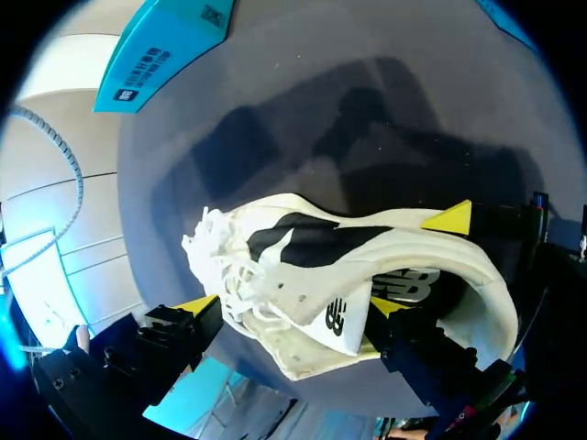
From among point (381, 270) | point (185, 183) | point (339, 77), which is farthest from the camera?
point (185, 183)

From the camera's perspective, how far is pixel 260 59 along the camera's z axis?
167mm

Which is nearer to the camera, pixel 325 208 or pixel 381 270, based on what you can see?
pixel 381 270

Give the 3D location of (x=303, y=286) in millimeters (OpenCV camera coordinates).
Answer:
(5, 29, 89)

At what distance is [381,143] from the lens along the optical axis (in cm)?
14.2

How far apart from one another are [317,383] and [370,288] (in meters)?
0.28

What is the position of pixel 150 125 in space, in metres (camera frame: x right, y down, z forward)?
(-0.304, -0.214, 0.294)

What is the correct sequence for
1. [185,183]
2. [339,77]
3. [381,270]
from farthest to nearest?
[185,183] > [339,77] > [381,270]

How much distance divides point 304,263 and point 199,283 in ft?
0.89

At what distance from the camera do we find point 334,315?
0.289 feet

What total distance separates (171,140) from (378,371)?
0.48 m

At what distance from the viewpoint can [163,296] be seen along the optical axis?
0.41m

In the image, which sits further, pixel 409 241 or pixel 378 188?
pixel 378 188

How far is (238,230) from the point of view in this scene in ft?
0.51

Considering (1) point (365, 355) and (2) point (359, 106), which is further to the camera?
(2) point (359, 106)

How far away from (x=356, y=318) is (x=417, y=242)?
0.165 feet

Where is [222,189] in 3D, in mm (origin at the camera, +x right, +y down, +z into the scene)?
(-87, -44, 228)

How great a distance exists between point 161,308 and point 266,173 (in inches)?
6.27

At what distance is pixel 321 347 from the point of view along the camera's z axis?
94 millimetres

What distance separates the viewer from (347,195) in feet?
0.54

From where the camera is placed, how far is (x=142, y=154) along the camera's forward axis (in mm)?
327

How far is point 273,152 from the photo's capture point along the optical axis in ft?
0.62

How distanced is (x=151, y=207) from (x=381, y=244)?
0.42 meters
